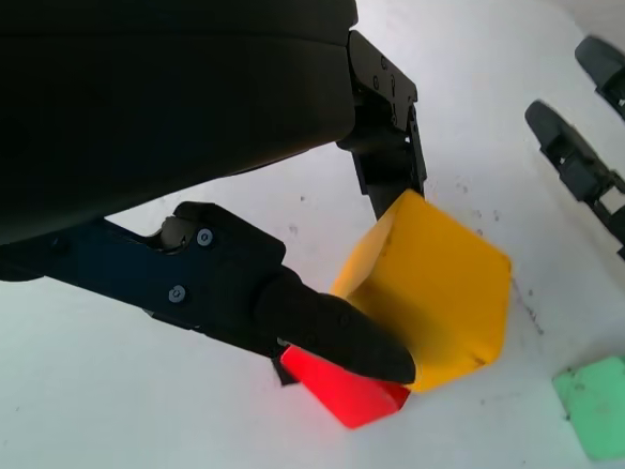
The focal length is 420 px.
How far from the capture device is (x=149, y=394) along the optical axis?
0.179 meters

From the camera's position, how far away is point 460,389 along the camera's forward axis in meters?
0.239

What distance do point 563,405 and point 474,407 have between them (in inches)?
2.81

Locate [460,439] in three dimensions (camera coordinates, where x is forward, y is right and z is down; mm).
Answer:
(226, 79, 110)

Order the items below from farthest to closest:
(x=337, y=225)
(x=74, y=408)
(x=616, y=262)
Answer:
(x=616, y=262) > (x=337, y=225) > (x=74, y=408)

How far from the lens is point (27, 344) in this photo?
17.2 centimetres

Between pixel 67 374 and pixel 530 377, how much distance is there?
0.257 meters

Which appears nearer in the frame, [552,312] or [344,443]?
[344,443]

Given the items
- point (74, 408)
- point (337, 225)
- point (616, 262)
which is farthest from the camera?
point (616, 262)

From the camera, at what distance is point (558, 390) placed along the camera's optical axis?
10.51 inches

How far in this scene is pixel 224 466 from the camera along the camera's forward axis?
0.179 meters

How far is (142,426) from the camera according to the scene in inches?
6.84

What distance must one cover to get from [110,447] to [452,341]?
0.453 ft

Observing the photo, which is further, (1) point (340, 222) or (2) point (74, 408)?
(1) point (340, 222)

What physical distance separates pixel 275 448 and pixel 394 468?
6.1 centimetres

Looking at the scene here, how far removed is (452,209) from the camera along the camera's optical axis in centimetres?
30.6

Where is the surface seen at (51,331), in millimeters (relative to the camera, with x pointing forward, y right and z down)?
(176, -109, 40)

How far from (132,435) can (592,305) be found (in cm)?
32.8

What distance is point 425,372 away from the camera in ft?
0.500

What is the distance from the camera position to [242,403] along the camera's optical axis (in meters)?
0.191

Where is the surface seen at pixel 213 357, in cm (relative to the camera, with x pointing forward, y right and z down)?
(19.4, -4.5, 5.6)

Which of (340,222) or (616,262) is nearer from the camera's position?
(340,222)
